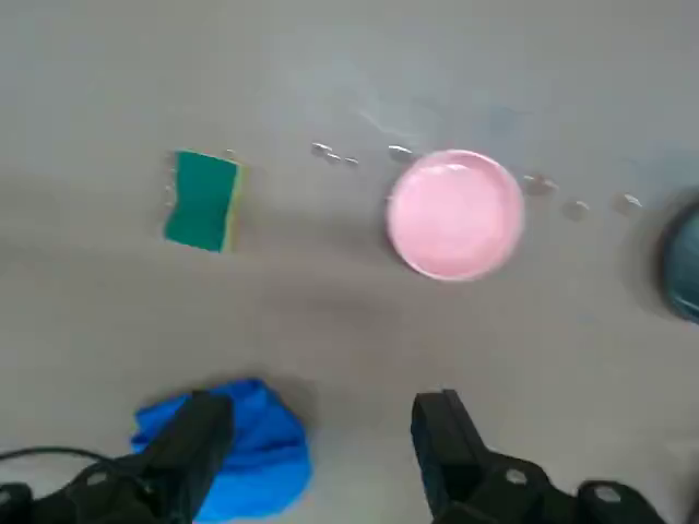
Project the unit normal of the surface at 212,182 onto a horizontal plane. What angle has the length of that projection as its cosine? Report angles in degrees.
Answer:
89°
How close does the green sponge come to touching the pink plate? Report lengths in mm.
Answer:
164 millimetres
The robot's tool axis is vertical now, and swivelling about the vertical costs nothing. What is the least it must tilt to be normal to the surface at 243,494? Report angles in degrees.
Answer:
8°
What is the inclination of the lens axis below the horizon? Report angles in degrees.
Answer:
76°
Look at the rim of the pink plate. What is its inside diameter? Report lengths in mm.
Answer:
129 millimetres
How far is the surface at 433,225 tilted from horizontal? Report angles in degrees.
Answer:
7°
